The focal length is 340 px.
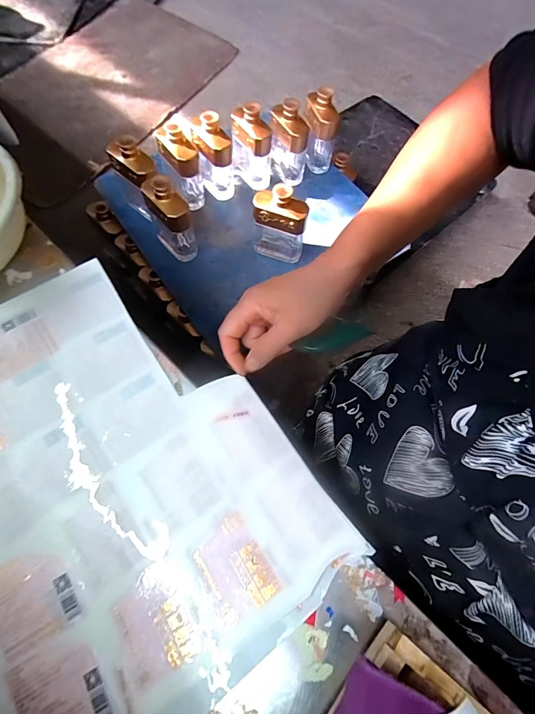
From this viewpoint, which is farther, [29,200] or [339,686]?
[29,200]

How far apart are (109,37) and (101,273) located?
170.9 cm

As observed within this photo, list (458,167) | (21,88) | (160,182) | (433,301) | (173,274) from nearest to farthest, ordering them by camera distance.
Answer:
(458,167) → (160,182) → (173,274) → (433,301) → (21,88)

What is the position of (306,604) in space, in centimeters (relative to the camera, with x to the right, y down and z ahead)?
(3.3, 20.4, 27.2)

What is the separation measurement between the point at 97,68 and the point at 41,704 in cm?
187.2

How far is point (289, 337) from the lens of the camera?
301mm

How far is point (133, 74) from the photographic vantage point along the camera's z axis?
1440 mm

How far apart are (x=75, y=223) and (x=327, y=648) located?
123.9cm

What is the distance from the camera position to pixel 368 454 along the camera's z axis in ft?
1.09

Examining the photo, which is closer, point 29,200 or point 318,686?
point 318,686

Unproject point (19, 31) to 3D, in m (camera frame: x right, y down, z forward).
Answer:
(-0.997, -1.313, 1.468)

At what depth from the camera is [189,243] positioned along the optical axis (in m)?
0.78

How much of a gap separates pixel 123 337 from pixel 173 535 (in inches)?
7.72

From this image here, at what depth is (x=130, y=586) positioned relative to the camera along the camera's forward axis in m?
0.28

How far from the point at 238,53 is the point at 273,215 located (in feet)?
4.47

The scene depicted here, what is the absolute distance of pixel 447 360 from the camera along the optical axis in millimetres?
230

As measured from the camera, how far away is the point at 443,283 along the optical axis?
45.71 inches

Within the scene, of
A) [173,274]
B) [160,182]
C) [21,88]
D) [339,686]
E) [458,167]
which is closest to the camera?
[339,686]

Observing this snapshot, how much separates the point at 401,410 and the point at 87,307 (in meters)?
0.33

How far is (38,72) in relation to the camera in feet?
4.45

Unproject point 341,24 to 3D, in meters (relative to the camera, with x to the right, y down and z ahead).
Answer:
(0.369, -1.641, 1.762)

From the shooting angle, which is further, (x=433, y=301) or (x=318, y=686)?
(x=433, y=301)

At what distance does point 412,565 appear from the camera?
0.29 m
